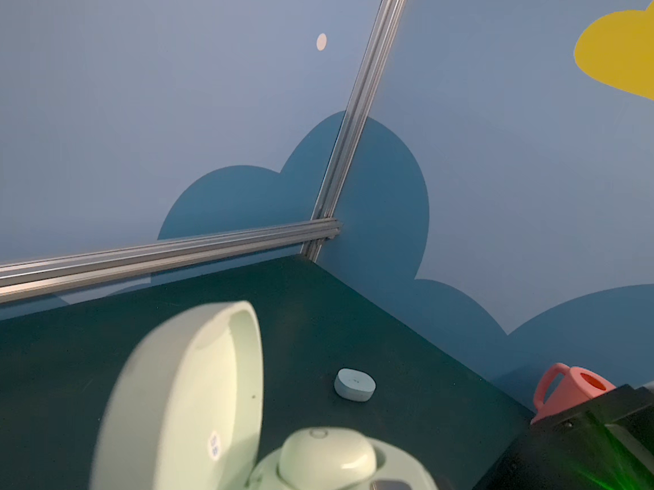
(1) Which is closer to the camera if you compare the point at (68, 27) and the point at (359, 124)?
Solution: point at (68, 27)
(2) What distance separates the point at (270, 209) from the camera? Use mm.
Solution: 736
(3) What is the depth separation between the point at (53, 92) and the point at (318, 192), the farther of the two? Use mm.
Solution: 429
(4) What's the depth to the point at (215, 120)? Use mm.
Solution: 557
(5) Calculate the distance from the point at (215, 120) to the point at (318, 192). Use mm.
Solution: 313
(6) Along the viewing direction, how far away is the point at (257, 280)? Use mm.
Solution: 702
